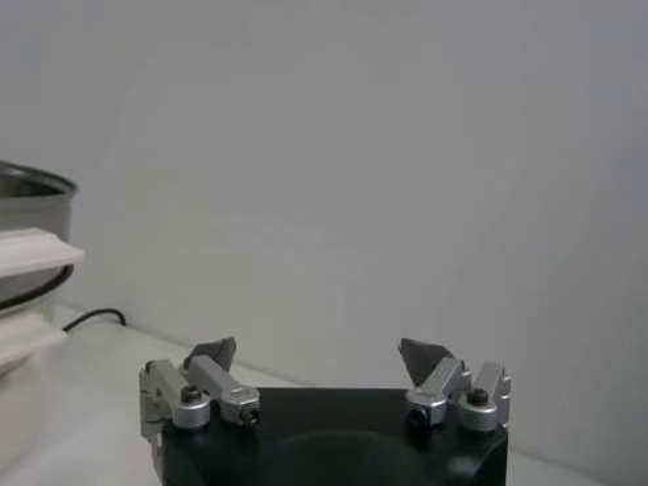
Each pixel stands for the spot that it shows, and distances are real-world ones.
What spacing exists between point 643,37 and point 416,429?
18.71 inches

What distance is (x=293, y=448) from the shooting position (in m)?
0.133

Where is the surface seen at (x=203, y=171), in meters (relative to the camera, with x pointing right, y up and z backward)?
(-0.159, 0.095, -0.570)

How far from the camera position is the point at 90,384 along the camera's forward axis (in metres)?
0.459

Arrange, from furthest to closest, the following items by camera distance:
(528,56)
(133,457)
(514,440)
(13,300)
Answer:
(514,440) > (528,56) > (133,457) > (13,300)

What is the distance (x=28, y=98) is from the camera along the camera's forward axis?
24.28 inches

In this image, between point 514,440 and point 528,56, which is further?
point 514,440

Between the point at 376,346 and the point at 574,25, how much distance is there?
399mm

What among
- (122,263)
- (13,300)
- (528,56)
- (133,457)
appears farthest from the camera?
(122,263)

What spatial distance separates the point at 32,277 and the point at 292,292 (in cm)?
30.9

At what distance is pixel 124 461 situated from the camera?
364 millimetres

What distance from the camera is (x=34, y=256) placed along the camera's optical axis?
25.7 centimetres

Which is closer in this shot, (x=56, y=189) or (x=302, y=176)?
(x=56, y=189)

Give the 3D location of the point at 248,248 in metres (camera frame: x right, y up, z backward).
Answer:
(-0.098, -0.008, -0.563)

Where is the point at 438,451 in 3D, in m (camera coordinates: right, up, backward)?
(0.036, -0.065, -0.138)

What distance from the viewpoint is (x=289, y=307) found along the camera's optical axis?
22.00 inches

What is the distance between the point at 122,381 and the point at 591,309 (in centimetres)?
52.1

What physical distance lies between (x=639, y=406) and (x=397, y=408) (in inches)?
18.03

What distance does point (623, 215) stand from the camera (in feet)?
1.512

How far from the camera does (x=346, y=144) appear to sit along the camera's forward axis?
521mm

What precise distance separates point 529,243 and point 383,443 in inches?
16.00

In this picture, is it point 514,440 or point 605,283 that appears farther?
point 514,440

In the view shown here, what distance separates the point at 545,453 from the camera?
50.9 centimetres
